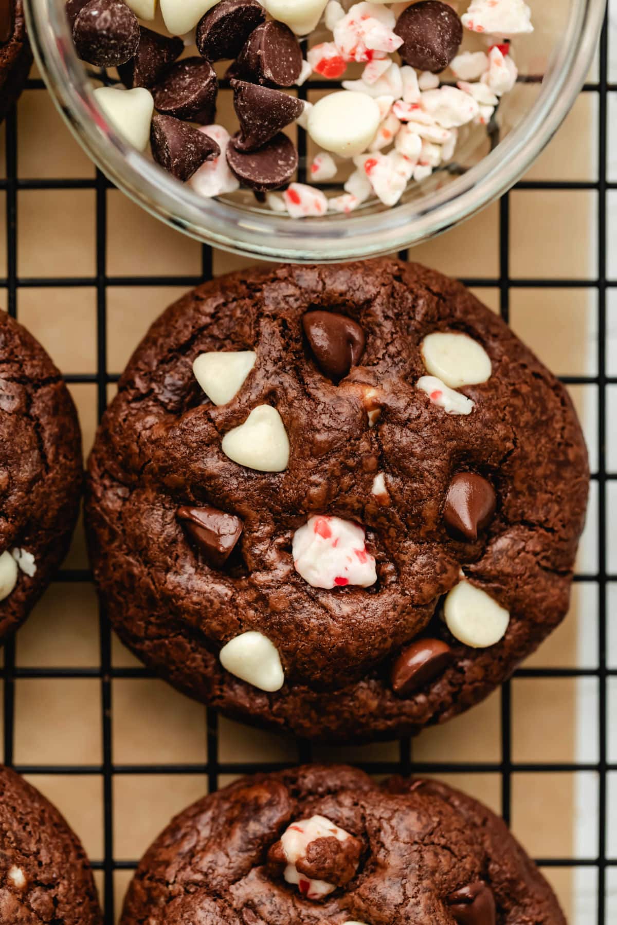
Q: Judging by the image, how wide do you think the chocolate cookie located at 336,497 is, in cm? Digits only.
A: 8.4
